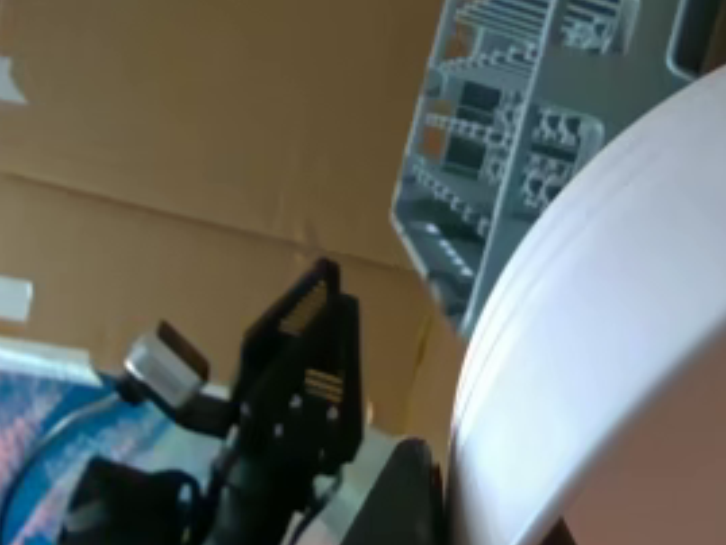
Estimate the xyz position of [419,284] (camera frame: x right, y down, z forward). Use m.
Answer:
(0.073, 0.014, 1.097)

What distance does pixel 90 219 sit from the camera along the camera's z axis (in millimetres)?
1065

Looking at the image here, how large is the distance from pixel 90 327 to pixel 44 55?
1.068 feet

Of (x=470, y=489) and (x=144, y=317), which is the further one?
(x=144, y=317)

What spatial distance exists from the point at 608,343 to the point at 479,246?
0.701 metres

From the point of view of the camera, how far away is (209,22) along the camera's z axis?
1.013 metres

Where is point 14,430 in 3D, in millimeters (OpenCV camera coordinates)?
(-419, 189, 1129)

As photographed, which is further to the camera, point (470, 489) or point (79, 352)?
point (79, 352)

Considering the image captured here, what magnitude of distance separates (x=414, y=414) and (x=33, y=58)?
0.604 metres

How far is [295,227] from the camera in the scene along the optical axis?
3.530 feet

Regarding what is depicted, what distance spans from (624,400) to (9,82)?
3.516ft

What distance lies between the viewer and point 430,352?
1.054 meters

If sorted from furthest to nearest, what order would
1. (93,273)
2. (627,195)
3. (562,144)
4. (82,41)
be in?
(93,273) > (82,41) > (562,144) > (627,195)

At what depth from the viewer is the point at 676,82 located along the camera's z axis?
0.434m

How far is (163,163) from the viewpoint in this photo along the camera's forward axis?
105.1 cm

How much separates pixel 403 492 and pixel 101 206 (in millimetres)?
1032

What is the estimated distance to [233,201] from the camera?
41.94 inches

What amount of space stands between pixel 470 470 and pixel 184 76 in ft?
3.277

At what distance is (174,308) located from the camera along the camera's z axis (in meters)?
1.095

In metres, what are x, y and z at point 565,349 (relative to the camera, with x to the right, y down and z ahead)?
(0.018, 0.007, 0.079)

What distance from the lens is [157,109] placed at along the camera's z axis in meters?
1.035

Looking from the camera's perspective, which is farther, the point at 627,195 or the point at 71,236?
the point at 71,236

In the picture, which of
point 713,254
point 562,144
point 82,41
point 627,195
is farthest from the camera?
point 82,41
